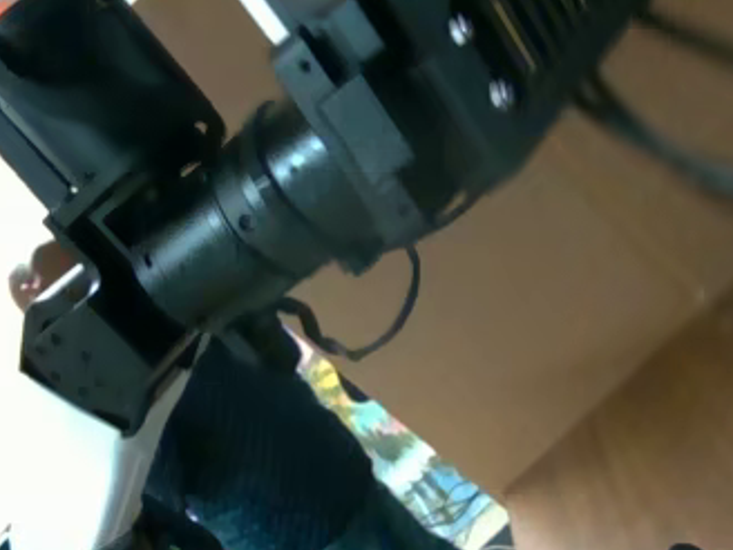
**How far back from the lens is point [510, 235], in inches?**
About 36.5 inches.

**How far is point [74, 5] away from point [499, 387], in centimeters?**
Around 82.8 centimeters.

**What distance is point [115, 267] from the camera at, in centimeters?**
Point [115, 267] sits about 28.7 centimeters away.

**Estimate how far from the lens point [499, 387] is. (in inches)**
38.8 inches or so.

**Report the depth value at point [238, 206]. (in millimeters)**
Point [238, 206] sits about 243 millimeters away.

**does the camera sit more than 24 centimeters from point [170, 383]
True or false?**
true

